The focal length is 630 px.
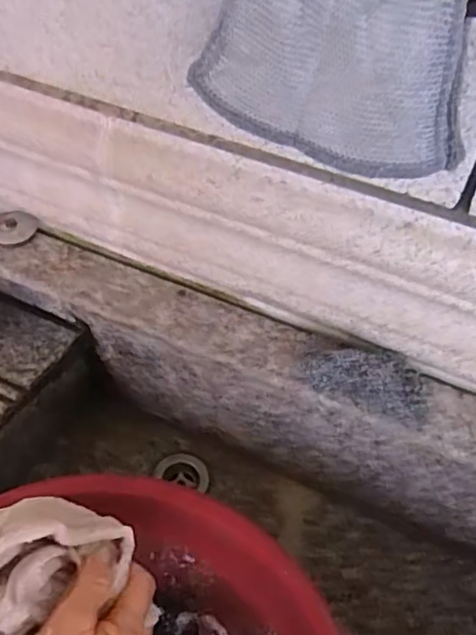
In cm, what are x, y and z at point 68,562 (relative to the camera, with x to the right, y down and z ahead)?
(-10.5, 15.2, 38.1)

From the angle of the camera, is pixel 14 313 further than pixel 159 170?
Yes

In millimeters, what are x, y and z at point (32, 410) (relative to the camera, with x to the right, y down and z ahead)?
(-208, 94, 621)

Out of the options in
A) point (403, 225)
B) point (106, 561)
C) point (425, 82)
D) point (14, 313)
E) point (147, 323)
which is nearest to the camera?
point (425, 82)

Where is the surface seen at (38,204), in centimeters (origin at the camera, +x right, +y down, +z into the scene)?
(-18.8, -10.7, 58.7)

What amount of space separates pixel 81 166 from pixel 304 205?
0.191m

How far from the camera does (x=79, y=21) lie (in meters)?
0.446

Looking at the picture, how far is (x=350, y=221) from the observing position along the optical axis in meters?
0.447

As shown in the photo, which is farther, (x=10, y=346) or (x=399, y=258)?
(x=10, y=346)

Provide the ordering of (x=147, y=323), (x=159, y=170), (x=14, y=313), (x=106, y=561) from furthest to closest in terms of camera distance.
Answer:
(x=14, y=313) → (x=147, y=323) → (x=159, y=170) → (x=106, y=561)

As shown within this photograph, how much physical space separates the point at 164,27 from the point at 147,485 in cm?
34.9

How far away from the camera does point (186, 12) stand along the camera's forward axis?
0.406 meters

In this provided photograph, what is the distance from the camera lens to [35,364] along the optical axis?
0.620 metres

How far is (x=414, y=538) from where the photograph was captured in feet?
2.120

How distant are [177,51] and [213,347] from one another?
0.745ft

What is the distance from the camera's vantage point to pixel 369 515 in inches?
25.98

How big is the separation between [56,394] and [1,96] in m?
0.300

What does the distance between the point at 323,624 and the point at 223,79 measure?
386 millimetres

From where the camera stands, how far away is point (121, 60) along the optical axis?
451 millimetres

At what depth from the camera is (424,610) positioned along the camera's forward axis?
0.603 metres

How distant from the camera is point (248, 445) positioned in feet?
2.230

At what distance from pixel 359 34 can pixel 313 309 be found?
0.253 metres

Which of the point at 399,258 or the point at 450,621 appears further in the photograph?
the point at 450,621
